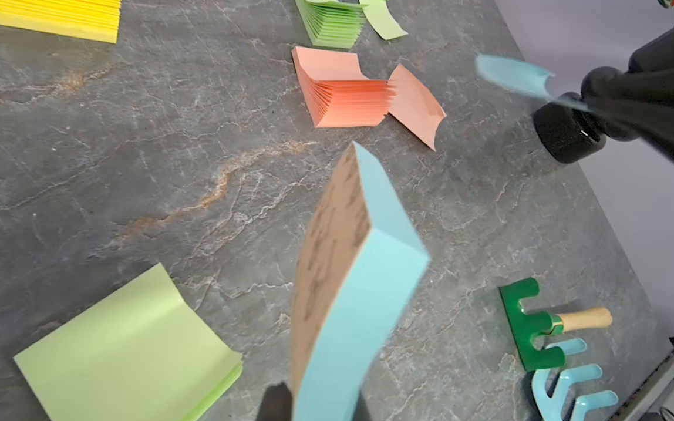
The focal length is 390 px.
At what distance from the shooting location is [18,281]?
0.19 m

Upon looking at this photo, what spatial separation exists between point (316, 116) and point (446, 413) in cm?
24.0

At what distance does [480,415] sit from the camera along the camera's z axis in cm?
33.6

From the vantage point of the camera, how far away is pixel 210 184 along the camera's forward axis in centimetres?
26.6

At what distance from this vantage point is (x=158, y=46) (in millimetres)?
278

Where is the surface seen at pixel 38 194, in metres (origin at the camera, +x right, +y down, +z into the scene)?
(-0.165, -0.008, 0.203)

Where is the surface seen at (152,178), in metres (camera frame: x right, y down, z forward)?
(-0.119, -0.020, 0.243)

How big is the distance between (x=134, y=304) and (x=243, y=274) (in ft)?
0.23

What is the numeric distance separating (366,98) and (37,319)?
274mm

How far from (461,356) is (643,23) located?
0.57m

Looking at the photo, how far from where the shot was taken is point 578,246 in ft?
1.77

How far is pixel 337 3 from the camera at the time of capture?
368 mm

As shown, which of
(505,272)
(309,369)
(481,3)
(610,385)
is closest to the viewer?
(309,369)

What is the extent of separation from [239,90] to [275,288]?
0.15m

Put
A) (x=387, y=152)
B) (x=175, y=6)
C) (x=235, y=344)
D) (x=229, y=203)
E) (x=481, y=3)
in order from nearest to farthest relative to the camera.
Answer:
(x=235, y=344) → (x=229, y=203) → (x=175, y=6) → (x=387, y=152) → (x=481, y=3)

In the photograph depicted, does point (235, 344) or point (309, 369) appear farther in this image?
point (235, 344)

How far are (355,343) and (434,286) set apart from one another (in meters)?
0.30

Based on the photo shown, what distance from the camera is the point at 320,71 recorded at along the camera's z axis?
35.9 centimetres

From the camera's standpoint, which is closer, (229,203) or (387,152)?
(229,203)

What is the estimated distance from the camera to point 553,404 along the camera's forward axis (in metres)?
0.38

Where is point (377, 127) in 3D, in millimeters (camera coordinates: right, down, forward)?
(39, -78, 395)

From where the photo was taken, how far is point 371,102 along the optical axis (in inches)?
13.75

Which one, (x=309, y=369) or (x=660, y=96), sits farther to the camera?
(x=660, y=96)
